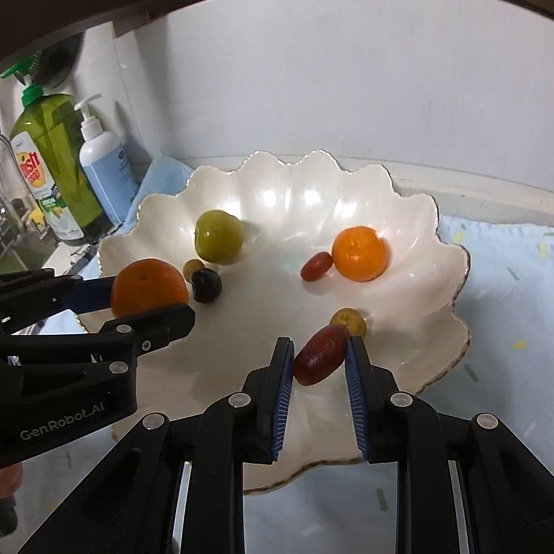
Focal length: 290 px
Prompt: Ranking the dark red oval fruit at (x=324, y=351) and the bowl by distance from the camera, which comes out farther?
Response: bowl

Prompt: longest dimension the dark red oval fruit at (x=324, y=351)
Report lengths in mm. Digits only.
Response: 29

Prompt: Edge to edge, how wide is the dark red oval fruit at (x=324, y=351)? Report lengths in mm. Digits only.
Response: 16

